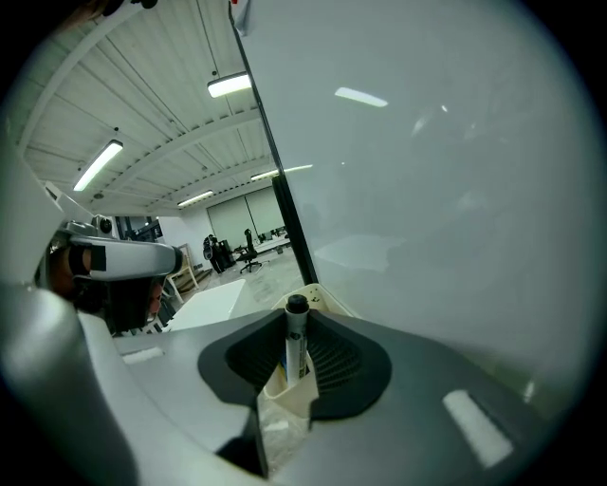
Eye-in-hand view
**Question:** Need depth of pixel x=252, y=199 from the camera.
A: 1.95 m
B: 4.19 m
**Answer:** B: 4.19 m

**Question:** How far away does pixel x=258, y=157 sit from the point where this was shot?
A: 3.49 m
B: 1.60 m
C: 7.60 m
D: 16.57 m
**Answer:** A: 3.49 m

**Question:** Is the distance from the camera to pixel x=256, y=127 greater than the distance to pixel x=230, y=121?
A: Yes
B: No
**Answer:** A: Yes

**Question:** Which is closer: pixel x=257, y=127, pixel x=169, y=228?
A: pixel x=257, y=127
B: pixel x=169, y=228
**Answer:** A: pixel x=257, y=127

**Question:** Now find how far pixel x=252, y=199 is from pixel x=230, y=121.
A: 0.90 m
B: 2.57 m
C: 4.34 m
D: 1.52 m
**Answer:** B: 2.57 m

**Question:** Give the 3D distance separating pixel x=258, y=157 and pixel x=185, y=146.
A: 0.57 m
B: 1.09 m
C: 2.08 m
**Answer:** C: 2.08 m

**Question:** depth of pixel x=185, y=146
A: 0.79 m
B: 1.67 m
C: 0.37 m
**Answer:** B: 1.67 m

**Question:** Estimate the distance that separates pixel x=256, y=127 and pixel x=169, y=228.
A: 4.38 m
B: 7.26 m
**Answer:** A: 4.38 m

